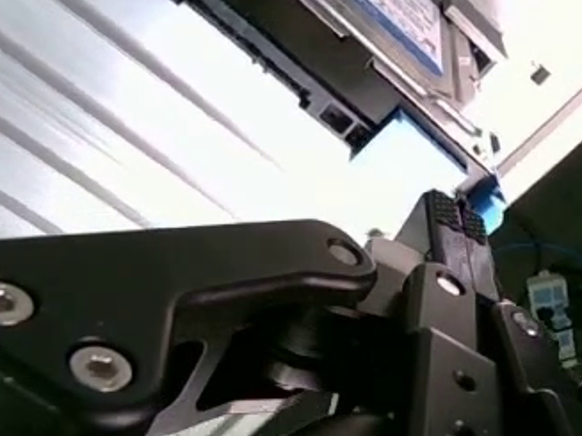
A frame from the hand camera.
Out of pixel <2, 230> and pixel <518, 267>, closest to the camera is pixel <2, 230>.
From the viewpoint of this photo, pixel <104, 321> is 0.080 meters away.
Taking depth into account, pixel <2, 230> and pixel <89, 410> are 0.378 meters apart.
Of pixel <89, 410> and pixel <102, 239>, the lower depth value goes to pixel <89, 410>.
